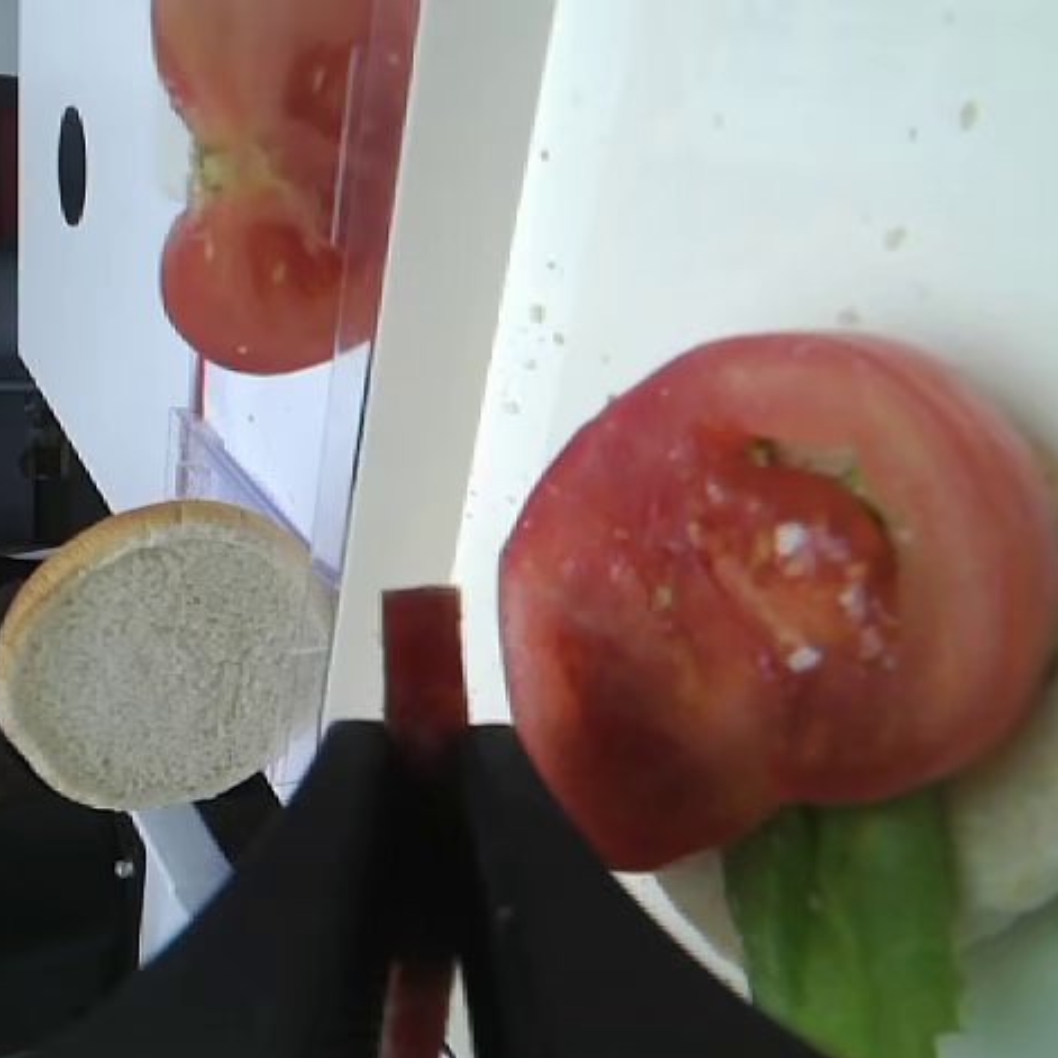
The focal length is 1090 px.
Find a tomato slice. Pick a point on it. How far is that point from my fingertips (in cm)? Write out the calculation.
Where the fingertips would meet: pixel (424, 808), depth ≈ 11.9 cm
Tomato slice: pixel (782, 578), depth ≈ 13.1 cm
Forward = object depth - fingertip depth = 13.1 - 11.9 = 1.2 cm
Right of the fingertips ≈ 4.3 cm
Down from the fingertips ≈ -2.4 cm
Total distance = √(forward² + right² + down²) = √(1.2² + 4.3² + (-2.4)²) = 5.1 cm
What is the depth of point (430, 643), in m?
0.112
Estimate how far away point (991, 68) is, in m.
0.134
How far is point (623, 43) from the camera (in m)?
0.192
